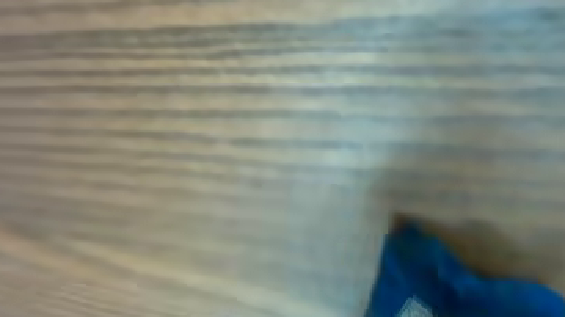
From the viewpoint of this photo, the spot at pixel (198, 10) is 19 cm away.
The distance from the camera to the spot at pixel (503, 270) is 17 cm.
Between the spot at pixel (564, 217) and the spot at pixel (187, 195), the more distant from the lens is the spot at pixel (187, 195).
Of the spot at pixel (52, 270) and the spot at pixel (300, 69), the one in front from the camera's view is the spot at pixel (300, 69).
Looking through the camera, the spot at pixel (16, 211) is about 23 cm away.
